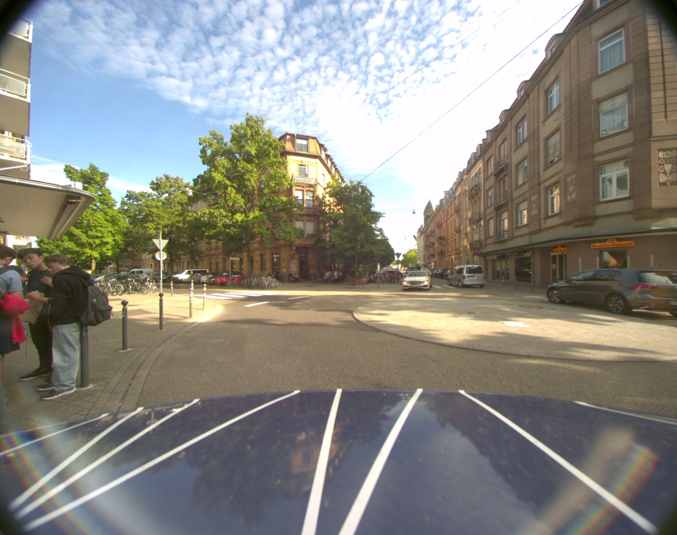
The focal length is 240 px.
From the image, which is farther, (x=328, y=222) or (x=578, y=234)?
(x=328, y=222)

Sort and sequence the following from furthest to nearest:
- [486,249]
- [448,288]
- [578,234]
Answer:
1. [486,249]
2. [448,288]
3. [578,234]

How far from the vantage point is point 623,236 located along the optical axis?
38.2 ft

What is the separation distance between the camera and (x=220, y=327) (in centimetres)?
690

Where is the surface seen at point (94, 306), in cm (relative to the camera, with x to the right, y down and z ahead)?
(-322, 48, 312)

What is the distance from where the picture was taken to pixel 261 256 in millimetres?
32427

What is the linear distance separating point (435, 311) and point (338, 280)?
19989 mm

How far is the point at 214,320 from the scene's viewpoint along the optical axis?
8043 millimetres

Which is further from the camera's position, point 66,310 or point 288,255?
point 288,255

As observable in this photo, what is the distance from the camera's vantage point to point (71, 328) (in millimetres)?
2906

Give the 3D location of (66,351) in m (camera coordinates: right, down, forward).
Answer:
(-3.33, 0.99, 2.90)

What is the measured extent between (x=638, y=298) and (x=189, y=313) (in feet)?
46.8

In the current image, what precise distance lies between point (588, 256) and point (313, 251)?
78.1 ft

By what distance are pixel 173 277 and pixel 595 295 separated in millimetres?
40333

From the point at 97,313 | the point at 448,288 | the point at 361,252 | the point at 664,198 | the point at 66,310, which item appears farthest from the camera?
the point at 361,252

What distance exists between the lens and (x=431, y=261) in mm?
72750

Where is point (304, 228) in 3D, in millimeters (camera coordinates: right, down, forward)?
(-4217, -4966, 28488)

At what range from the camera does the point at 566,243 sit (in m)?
14.3

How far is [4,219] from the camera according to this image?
327 inches

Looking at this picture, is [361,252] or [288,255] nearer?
[361,252]

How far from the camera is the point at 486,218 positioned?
93.3 ft

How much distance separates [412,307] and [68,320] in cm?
899

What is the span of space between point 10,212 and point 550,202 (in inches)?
1070
